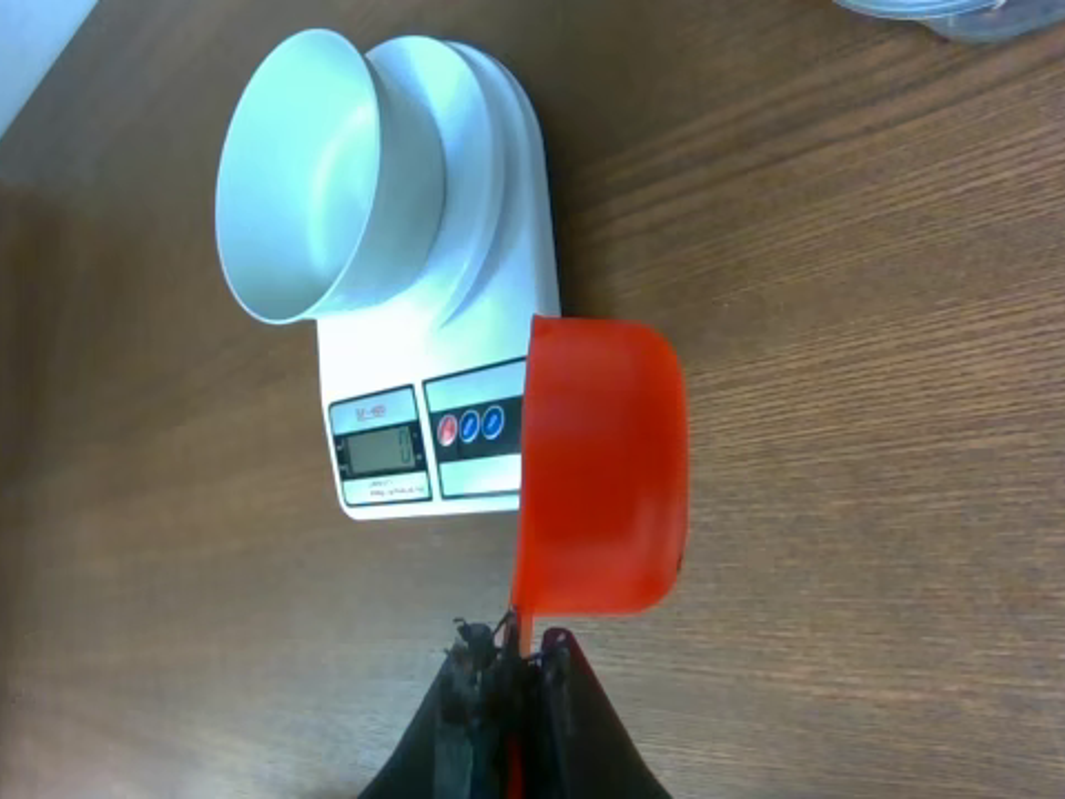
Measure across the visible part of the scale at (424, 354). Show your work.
Actual size ≈ 22.0 cm
Opposite edges: (388, 516), (484, 53)
Size in pixels = √((484 - 388)² + (516 - 53)²) = 473 px
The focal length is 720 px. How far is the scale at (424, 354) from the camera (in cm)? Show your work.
Distance from the camera = focal length × actual size / size in pixels = 720 × 22.0 / 473 = 33.5 cm
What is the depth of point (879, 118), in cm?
23.3
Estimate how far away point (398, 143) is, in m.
0.272
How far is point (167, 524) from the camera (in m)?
0.546
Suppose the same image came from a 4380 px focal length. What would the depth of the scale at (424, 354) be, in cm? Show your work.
Distance from the camera = focal length × actual size / size in pixels = 4380 × 22.0 / 473 = 203.7 cm
